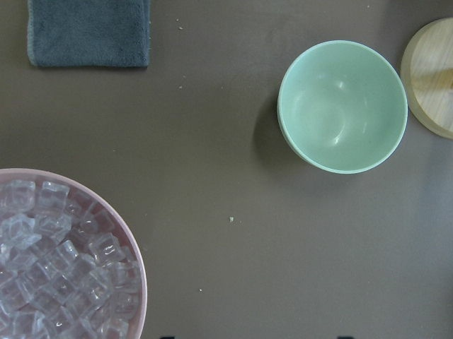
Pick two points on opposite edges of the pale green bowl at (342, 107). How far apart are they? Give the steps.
Physical span ≈ 13.5 cm
Opposite edges: (279, 91), (405, 122)
Apparent span = sqrt((405 - 279)^2 + (122 - 91)^2) = 130 px
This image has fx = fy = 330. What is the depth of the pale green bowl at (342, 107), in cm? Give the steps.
Depth = focal length * physical span / apparent span = 330 * 13.5 / 130 = 34.3 cm
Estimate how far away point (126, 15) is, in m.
0.350
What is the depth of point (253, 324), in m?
0.358
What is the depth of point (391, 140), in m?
0.335
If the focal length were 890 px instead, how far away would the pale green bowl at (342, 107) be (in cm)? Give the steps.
Depth = focal length * physical span / apparent span = 890 * 13.5 / 130 = 92.4 cm
